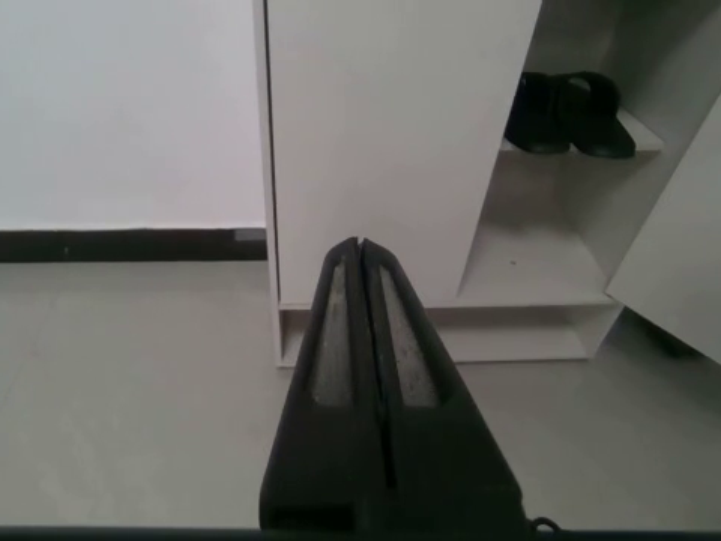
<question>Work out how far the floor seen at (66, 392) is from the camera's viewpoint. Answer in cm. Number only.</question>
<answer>78</answer>
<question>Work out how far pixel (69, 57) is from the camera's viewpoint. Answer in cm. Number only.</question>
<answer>74</answer>
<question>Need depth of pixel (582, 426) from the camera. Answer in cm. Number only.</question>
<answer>84</answer>
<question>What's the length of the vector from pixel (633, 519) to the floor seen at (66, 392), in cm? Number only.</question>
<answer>89</answer>
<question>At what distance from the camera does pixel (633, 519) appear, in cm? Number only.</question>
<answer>73</answer>
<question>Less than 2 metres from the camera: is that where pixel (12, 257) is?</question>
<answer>yes</answer>
